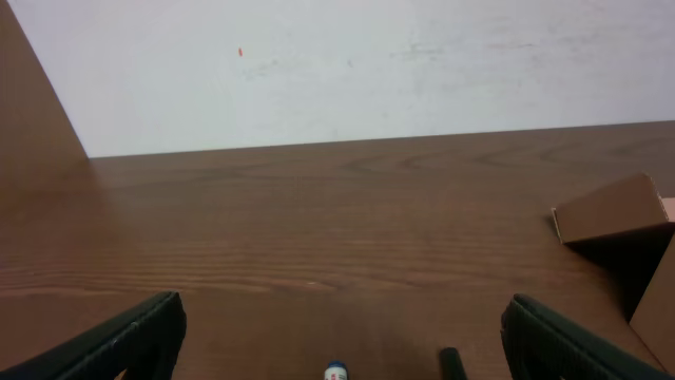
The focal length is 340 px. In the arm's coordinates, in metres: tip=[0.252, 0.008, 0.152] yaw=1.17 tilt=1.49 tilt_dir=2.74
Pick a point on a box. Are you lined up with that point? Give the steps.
Box: at (615, 223)
Spot straight below the gripper: below the image
Error right in the image ≈ 0.208 m
Error up in the image ≈ 0.149 m
Image right, in the arm's axes = (cos(yaw), sin(yaw)) = (cos(1.17), sin(1.17)) = (0.390, 0.921)
Image up, in the arm's axes = (-sin(yaw), cos(yaw)) = (-0.921, 0.390)
Move = error right × image right + error up × image up = 0.208 × (0.390, 0.921) + 0.149 × (-0.921, 0.390) = (-0.056, 0.250) m
Target = tip + move = (0.252, 0.008) + (-0.056, 0.250) = (0.196, 0.258) m
Length of the move = √((-0.056)² + 0.250²) = 0.256 m
Lined up (within 0.02 m)? 0.256 ≥ 0.02, so no
